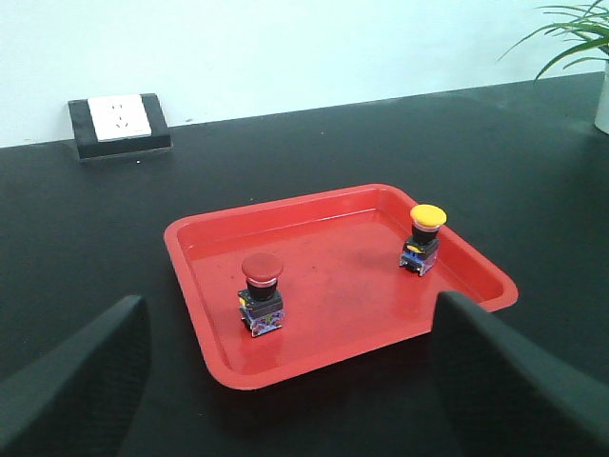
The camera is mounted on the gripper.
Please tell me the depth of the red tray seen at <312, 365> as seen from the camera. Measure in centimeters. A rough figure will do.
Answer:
39 cm
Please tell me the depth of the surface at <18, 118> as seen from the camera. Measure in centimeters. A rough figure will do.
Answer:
77 cm
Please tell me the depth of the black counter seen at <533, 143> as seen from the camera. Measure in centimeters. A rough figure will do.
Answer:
92 cm
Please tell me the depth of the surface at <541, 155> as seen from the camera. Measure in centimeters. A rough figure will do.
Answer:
87 cm
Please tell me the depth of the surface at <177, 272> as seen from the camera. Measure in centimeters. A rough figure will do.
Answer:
48 cm
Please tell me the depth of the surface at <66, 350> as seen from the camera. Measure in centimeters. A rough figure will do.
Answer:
9 cm
